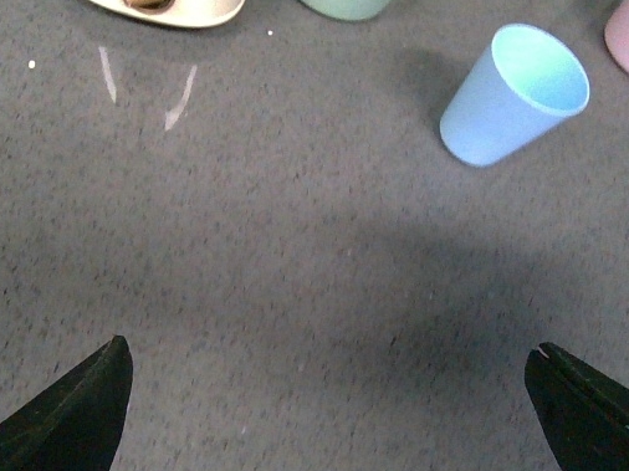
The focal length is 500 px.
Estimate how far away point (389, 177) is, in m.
0.366
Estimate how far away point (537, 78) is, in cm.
36.9
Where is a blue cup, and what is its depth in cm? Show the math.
Location: (542, 91)
Edge pixels: (470, 73), (551, 127)
Apparent size = √((551 − 470)² + (127 − 73)²) = 97 px
Actual size ≈ 6.6 cm
Distance from the camera = focal length × actual size ÷ apparent size = 500 × 6.6 ÷ 97 = 34.0 cm
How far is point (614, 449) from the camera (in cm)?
7.8
